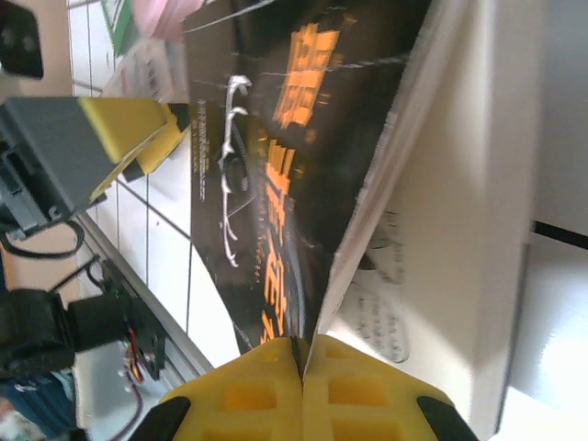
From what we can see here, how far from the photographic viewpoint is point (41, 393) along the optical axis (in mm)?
764

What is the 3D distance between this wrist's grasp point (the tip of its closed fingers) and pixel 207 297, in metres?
0.225

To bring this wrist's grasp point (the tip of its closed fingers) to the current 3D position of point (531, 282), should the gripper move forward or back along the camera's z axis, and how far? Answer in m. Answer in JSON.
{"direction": "forward", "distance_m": 0.030}

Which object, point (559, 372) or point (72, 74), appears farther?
point (72, 74)

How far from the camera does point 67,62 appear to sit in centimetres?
56.1

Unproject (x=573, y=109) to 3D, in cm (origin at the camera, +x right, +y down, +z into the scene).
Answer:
(8.5, -3.5, 10.9)

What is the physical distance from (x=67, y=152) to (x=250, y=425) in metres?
0.176

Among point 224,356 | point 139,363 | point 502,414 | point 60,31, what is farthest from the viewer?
point 60,31

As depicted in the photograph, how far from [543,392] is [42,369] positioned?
0.433 m

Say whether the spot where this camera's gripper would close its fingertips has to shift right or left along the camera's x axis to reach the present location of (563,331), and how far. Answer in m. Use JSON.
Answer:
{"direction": "right", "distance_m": 0.086}

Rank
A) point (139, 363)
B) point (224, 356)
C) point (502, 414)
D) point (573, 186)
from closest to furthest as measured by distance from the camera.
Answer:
point (573, 186) → point (502, 414) → point (224, 356) → point (139, 363)

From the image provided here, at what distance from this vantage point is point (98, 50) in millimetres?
437

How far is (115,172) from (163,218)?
164 mm

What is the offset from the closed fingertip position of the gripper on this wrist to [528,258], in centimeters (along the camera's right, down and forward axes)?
(7.8, -2.3, 2.9)

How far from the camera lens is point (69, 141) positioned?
0.587ft

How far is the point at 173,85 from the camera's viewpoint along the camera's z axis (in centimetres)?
28.6

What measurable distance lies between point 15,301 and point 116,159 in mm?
295

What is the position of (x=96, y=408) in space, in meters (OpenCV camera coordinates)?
(-0.408, 0.380, 0.741)

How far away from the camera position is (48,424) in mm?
790

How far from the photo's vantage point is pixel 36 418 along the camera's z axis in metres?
0.771

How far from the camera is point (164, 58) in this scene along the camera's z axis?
0.948 ft

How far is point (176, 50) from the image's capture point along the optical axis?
27.9cm

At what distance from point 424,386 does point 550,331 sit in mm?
84

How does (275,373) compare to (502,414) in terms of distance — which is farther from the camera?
(502,414)

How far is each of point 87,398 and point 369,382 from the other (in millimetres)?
902

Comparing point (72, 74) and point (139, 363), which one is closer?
point (139, 363)

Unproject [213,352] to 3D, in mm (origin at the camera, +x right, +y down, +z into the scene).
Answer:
(-68, 108, 306)
